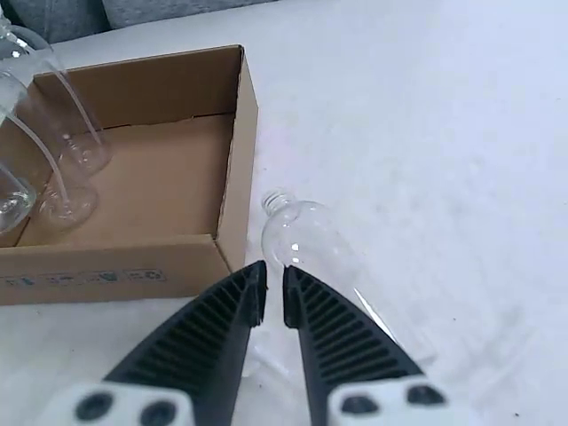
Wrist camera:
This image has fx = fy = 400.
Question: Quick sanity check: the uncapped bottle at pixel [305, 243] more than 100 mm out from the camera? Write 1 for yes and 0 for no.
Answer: 1

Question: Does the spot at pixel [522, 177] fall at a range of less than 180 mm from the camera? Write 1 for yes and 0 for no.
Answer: 0

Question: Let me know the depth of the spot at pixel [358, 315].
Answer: 108 mm

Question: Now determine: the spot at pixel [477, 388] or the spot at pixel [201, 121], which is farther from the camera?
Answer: the spot at pixel [201, 121]

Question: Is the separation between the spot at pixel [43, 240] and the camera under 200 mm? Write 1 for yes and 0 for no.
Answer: 0

